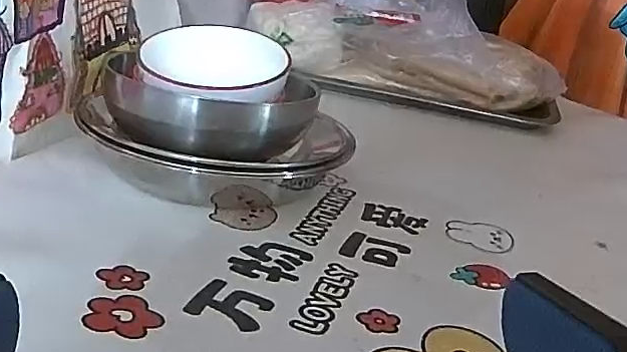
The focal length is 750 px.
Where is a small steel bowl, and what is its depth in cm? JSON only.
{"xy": [193, 125], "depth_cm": 38.7}
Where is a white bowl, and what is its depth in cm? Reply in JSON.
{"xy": [215, 62], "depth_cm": 43.1}
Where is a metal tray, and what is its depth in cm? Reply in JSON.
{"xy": [544, 116], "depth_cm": 64.9}
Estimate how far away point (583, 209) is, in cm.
47.1
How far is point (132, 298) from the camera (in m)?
0.299
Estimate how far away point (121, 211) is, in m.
0.377
